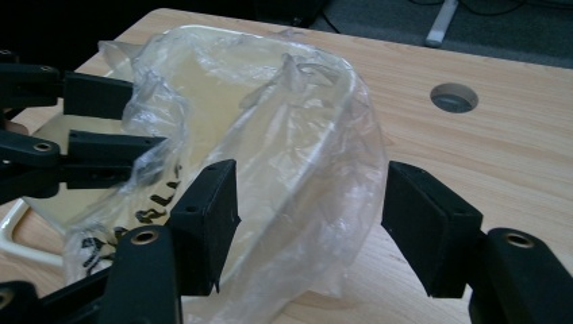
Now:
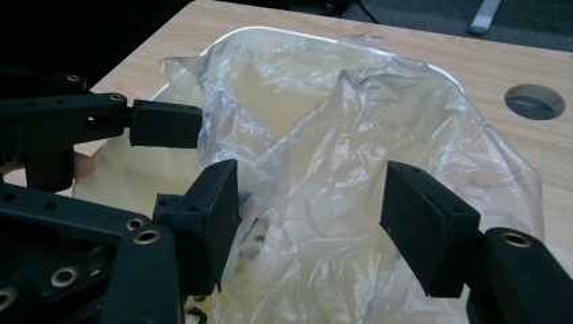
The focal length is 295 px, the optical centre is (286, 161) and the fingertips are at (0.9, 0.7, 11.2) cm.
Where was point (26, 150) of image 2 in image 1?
out of view
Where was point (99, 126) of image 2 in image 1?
[29, 94]
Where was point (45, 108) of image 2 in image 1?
out of view
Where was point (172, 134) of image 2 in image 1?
[102, 104]
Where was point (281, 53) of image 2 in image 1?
[218, 46]
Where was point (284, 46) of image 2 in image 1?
[221, 40]
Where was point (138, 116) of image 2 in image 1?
[68, 86]
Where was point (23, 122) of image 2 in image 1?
out of view
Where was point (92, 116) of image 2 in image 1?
[20, 84]
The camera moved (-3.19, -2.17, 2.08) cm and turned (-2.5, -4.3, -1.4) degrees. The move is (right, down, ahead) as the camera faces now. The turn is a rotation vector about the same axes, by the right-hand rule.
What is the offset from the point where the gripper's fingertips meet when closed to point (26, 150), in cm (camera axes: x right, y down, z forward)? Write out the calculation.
In image 1: out of view, so can't triangulate
Depth by eye ≈ 11.4 cm
Right of the camera ≈ -10.2 cm
Down from the camera ≈ -0.4 cm
From the fingertips = (right, down, depth) - fingertips = (-10.2, -0.4, 11.4) - (0.9, 0.7, 11.2) = (-11.1, -1.1, 0.2) cm
Between the fingers? no
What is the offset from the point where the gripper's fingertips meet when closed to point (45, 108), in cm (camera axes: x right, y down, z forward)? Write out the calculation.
In image 1: out of view, so can't triangulate
Depth by eye ≈ 11.2 cm
Right of the camera ≈ -9.3 cm
Down from the camera ≈ -2.0 cm
From the fingertips = (right, down, depth) - fingertips = (-9.3, -2.0, 11.2) - (0.9, 0.7, 11.2) = (-10.2, -2.7, 0.0) cm
Between the fingers? no
